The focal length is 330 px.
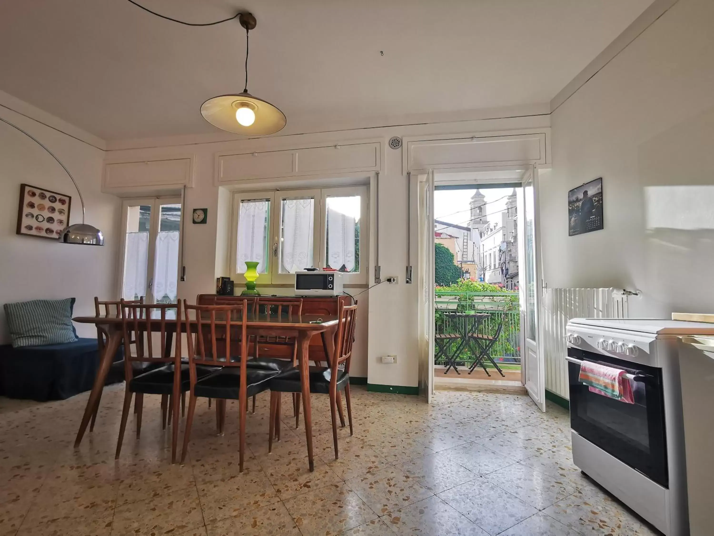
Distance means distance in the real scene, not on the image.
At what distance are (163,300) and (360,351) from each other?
8.50 ft

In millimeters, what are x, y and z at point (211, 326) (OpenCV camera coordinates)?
(-791, 319, 1809)

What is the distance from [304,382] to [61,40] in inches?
122

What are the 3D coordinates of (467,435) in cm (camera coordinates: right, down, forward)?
(77, 116, 232)

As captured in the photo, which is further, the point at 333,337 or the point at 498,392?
the point at 498,392

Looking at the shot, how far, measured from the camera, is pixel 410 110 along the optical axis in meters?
3.41

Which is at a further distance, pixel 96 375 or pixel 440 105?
pixel 440 105

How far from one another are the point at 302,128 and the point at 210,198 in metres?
1.37

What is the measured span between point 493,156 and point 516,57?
887mm

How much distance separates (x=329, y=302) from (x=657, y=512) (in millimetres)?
2503

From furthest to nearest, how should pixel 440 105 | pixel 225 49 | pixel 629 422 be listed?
1. pixel 440 105
2. pixel 225 49
3. pixel 629 422

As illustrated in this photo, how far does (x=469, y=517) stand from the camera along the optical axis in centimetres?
146

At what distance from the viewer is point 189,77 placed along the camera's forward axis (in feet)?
9.62

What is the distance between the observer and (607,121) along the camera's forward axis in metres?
2.49

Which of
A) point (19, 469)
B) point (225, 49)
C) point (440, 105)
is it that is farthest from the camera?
point (440, 105)

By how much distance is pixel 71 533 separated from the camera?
52.5 inches

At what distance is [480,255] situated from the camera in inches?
218

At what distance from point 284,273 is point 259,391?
6.96 feet

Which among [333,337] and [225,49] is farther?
[225,49]

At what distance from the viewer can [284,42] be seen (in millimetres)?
2488

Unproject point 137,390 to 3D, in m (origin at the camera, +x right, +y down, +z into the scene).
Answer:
(-1.31, 0.73, 1.99)

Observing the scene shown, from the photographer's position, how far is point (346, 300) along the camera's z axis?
3.44m

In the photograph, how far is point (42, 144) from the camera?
352 centimetres
